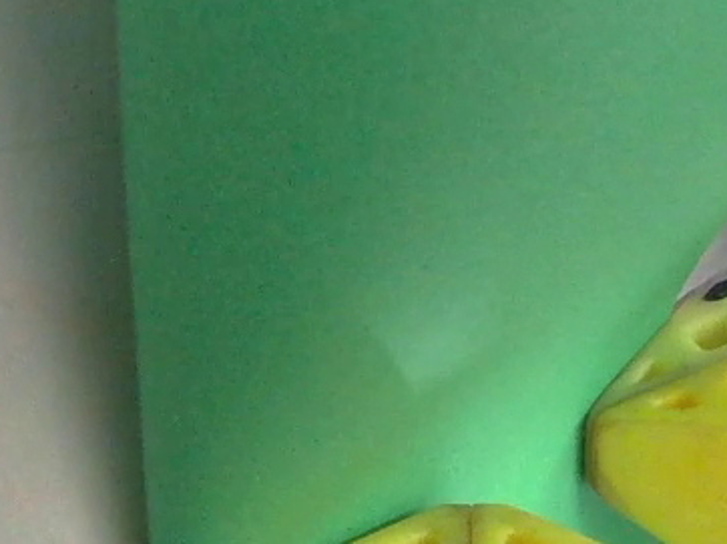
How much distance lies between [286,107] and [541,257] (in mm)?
40

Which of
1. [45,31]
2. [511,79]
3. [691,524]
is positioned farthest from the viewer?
[691,524]

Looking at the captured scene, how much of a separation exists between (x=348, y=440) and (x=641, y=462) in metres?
0.057

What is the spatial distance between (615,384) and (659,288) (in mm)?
18

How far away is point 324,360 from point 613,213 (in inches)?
1.76

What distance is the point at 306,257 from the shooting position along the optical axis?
0.068 metres

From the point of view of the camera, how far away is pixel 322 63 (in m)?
0.064

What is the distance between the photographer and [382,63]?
67 mm

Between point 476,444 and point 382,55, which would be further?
point 476,444

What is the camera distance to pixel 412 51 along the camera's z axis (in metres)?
0.068

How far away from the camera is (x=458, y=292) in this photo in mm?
82

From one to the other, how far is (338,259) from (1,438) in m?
0.029

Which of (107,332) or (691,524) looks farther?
(691,524)

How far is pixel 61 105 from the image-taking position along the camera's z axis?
2.23 inches

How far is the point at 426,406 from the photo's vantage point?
0.084 metres

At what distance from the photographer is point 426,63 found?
0.229 feet

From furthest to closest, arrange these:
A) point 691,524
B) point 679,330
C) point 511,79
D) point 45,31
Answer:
point 679,330 > point 691,524 > point 511,79 > point 45,31

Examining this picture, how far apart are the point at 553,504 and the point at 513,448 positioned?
0.81 inches

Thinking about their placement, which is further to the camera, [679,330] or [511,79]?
[679,330]

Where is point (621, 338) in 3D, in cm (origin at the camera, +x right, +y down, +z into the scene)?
(3.9, 1.0, 11.6)

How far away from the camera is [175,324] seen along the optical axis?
6.3cm

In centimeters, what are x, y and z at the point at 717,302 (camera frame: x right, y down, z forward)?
(6.3, 0.5, 13.4)

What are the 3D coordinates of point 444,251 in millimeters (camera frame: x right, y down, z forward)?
(8, -2, 79)
